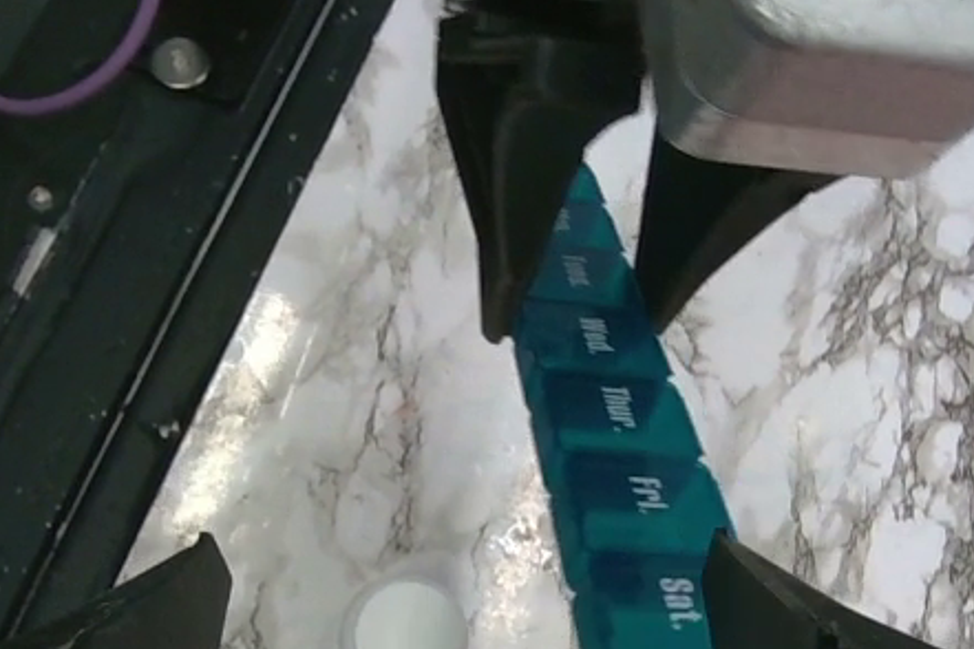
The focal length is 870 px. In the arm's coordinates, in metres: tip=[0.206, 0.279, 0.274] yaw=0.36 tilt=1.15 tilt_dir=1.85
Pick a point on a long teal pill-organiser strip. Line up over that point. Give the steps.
Long teal pill-organiser strip: at (634, 499)
Where the gripper would land: (396, 637)
Offset right in the picture ≈ 0.046 m
Offset up in the picture ≈ 0.022 m
Picture right, in the arm's axes = (cos(yaw), sin(yaw)) = (cos(0.36), sin(0.36)) = (0.936, 0.352)
Picture up, in the arm's axes = (-sin(yaw), cos(yaw)) = (-0.352, 0.936)
Move = offset right · picture right + offset up · picture up = 0.046 · (0.936, 0.352) + 0.022 · (-0.352, 0.936) = (0.035, 0.037) m
Target = tip + move = (0.206, 0.279) + (0.035, 0.037) = (0.241, 0.316) m
Length of the move = √(0.035² + 0.037²) = 0.051 m
Lined up to begin with (within 0.02 m)? 0.051 ≥ 0.02, so no
